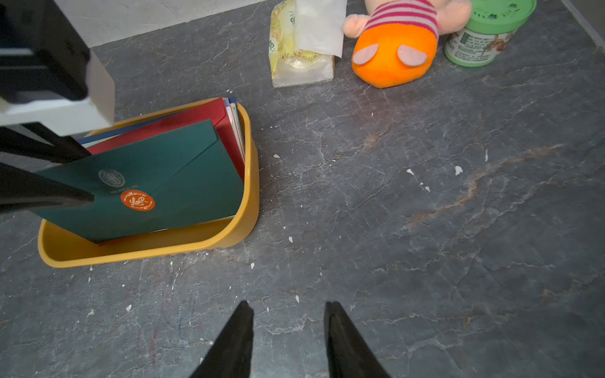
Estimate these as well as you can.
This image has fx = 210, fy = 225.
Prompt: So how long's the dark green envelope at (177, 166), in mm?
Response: 200 mm.

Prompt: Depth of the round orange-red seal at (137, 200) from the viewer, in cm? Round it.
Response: 21 cm.

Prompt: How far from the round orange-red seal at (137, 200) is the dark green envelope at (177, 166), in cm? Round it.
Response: 6 cm.

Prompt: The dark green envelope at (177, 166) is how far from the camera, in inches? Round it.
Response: 8 in.

